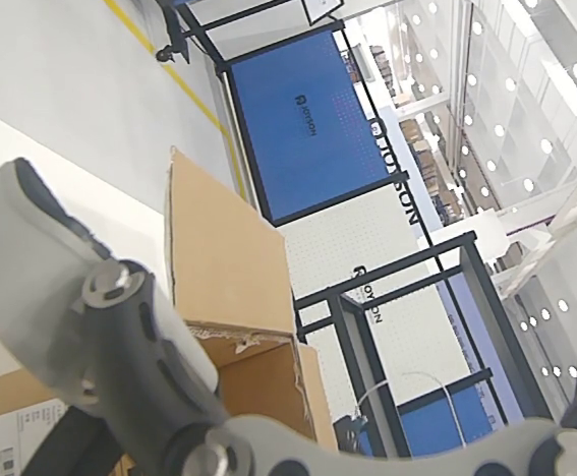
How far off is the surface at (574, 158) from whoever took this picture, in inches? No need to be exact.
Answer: About 216 in.
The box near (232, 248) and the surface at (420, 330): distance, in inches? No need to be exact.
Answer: My estimate is 116 in.
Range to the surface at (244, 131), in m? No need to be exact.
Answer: The camera is 3.96 m from the surface at (244, 131).
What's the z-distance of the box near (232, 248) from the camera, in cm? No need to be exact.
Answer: The depth is 46 cm.
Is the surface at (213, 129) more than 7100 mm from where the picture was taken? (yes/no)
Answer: No
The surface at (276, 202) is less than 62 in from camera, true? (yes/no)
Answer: No
